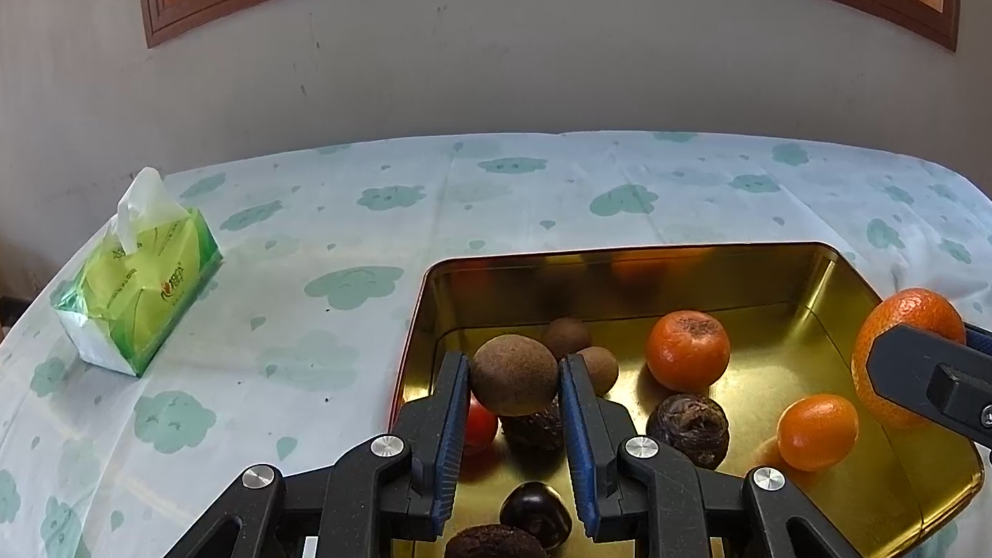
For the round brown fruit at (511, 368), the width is 2.4 cm.
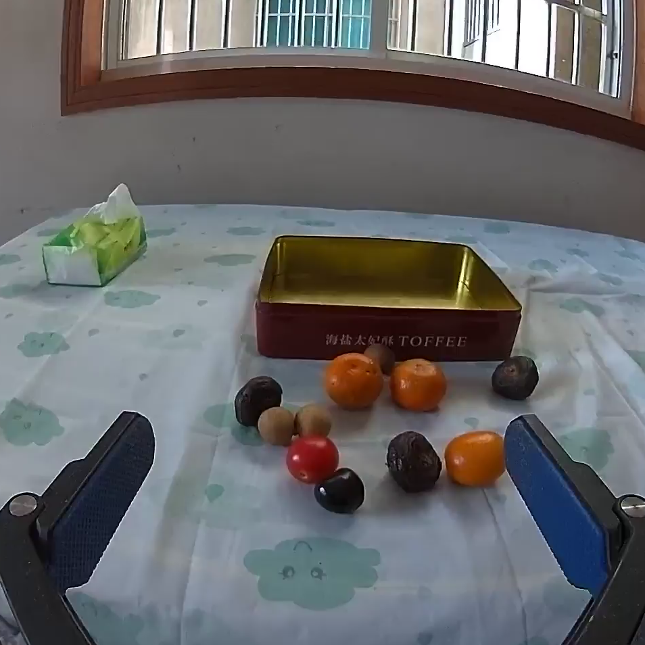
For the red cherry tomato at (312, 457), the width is 3.0 cm.
